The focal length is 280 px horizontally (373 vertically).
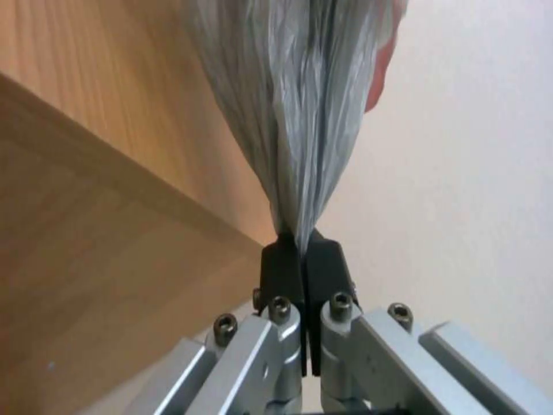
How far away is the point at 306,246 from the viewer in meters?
0.117

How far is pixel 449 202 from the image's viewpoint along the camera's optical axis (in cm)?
28.9

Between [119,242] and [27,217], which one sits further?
[119,242]

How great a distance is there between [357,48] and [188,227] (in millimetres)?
100

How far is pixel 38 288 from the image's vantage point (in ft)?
0.424

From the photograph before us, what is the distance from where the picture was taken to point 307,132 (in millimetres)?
106

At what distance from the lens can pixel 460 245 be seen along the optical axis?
279mm

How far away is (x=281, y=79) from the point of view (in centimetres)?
10.3

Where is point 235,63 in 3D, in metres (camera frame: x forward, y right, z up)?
(0.109, -0.016, 0.042)

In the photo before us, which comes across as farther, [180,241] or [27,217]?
[180,241]

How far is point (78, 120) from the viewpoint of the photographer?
0.079 meters

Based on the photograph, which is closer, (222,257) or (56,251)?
(56,251)

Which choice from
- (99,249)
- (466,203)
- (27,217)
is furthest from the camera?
(466,203)

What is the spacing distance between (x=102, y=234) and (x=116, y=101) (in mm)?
47

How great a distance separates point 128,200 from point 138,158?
0.018 meters

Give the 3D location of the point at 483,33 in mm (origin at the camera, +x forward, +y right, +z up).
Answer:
(309, 229, 146)

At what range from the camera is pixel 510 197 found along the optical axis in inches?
10.82

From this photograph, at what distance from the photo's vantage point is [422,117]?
31.2 centimetres

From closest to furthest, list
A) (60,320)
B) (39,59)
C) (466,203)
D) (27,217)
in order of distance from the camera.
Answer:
1. (39,59)
2. (27,217)
3. (60,320)
4. (466,203)

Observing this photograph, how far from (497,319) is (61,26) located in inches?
13.50

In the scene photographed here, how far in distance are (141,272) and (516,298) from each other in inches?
12.49

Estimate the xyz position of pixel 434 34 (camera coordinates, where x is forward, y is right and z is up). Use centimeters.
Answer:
(32.5, 18.2, 15.2)
